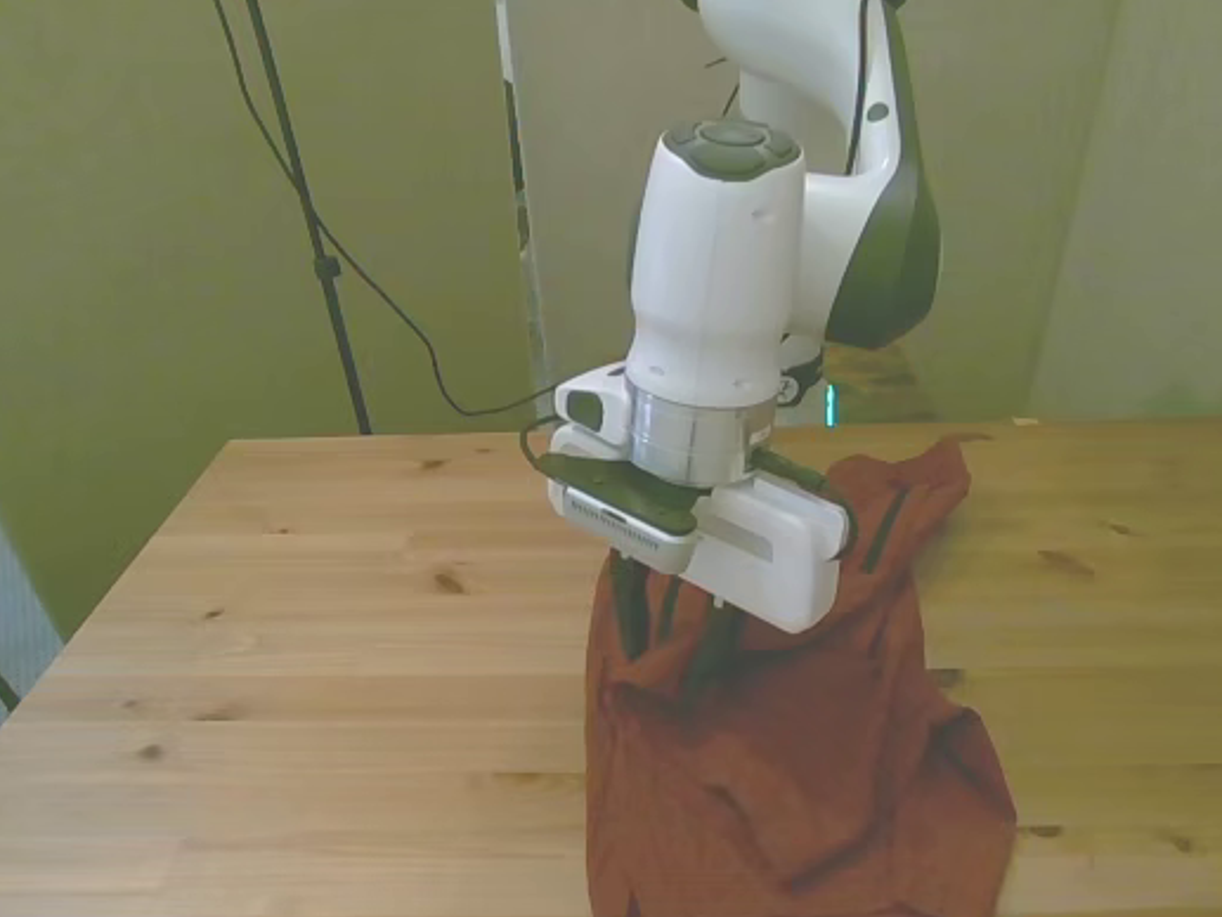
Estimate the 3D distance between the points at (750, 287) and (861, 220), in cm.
10.9
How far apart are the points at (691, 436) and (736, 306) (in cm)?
7.5
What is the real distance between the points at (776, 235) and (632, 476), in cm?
17.9
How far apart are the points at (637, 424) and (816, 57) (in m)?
0.299
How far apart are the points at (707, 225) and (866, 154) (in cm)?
18.7
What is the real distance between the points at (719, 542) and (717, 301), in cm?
14.6
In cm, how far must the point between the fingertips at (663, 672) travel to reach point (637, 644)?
2.7
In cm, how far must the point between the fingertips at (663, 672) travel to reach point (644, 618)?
3.9
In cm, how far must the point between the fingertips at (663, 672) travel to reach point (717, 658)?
5.3
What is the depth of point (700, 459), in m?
0.506
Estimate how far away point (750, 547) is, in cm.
53.0
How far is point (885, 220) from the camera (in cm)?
52.3
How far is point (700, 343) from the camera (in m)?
0.475
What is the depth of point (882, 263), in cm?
52.1
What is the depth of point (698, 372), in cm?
48.4
